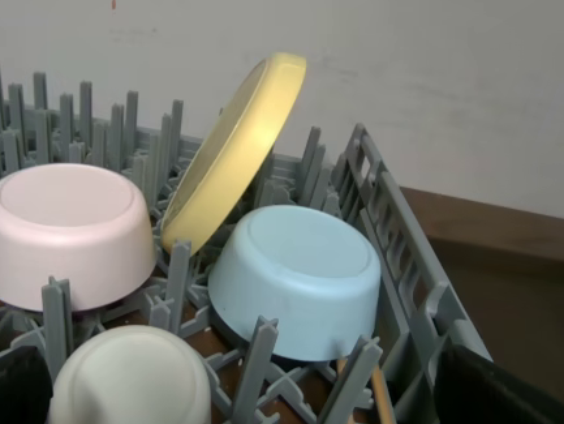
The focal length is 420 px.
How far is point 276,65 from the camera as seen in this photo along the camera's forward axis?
27.1 cm

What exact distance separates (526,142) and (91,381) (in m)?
0.639

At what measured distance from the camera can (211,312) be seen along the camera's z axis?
0.309m

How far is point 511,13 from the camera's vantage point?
540mm

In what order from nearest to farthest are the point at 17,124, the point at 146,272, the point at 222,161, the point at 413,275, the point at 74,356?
1. the point at 74,356
2. the point at 222,161
3. the point at 146,272
4. the point at 413,275
5. the point at 17,124

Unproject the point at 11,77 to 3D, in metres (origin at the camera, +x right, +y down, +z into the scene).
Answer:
(-0.377, -0.187, 0.551)

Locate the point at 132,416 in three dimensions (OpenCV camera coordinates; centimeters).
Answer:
(-5.1, 6.9, 13.6)

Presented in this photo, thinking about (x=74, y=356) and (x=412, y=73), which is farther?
(x=412, y=73)

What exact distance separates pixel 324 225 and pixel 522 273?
1.049 feet

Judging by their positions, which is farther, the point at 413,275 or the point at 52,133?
the point at 52,133

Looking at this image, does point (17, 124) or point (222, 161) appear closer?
point (222, 161)

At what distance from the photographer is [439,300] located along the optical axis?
0.875 ft

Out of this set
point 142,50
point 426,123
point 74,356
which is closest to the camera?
point 74,356

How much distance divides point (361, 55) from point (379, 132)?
107 millimetres

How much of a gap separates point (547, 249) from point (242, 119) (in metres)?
0.488

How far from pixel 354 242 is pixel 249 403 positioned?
0.124 meters

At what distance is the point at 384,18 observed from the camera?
537mm

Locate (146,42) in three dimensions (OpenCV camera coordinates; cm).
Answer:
(-17.8, -22.1, 53.9)

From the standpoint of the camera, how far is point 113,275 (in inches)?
9.70

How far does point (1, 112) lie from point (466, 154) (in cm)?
60.9

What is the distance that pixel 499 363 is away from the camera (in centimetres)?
36.3

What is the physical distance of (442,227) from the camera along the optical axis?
0.554 metres

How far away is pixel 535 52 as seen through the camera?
0.562 m
